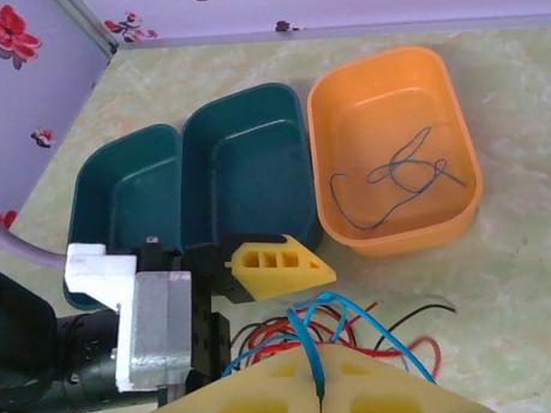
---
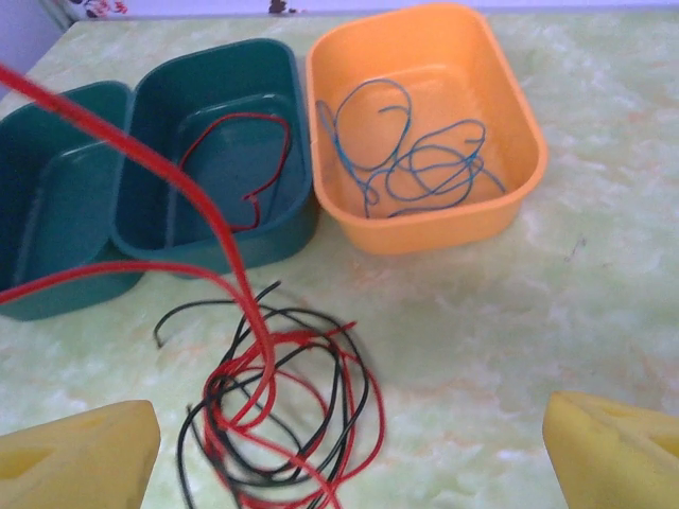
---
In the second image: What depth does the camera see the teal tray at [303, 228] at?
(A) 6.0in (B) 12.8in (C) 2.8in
B
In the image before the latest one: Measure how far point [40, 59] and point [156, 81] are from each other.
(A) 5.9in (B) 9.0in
B
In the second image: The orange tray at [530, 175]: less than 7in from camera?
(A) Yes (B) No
B
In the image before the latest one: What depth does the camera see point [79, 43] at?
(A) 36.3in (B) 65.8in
A
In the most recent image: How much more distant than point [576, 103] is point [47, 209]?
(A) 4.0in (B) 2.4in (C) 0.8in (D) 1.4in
B
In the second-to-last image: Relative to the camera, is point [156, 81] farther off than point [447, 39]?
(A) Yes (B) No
A
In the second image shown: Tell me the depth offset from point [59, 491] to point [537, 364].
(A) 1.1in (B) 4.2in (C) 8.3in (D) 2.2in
C
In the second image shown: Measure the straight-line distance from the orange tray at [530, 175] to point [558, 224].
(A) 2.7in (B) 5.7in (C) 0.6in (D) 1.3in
A
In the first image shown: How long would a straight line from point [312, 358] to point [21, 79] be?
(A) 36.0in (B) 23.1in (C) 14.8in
A
